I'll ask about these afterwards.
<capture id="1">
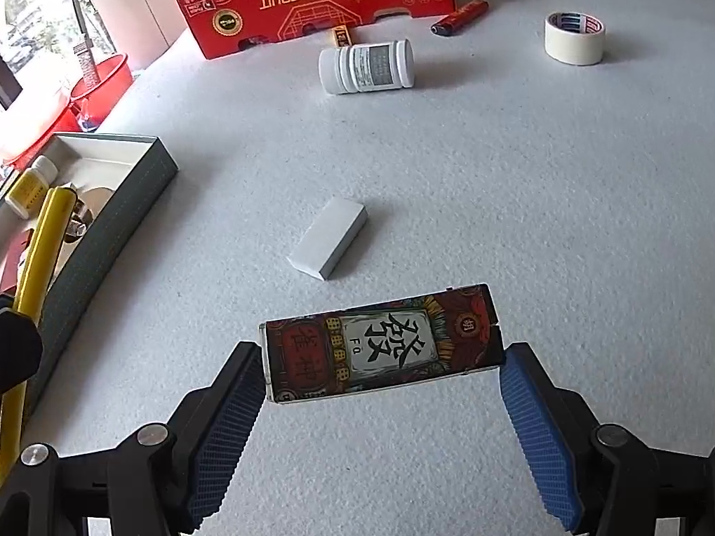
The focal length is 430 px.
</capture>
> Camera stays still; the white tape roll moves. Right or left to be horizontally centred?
Left.
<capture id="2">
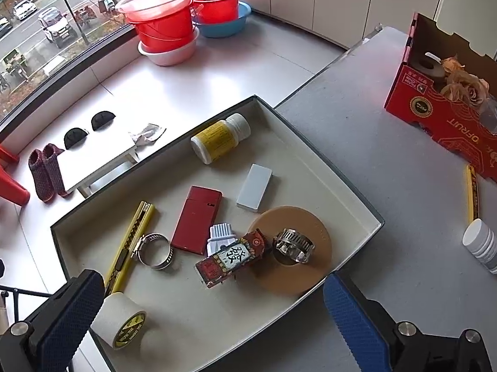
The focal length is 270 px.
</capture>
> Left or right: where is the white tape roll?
Left.
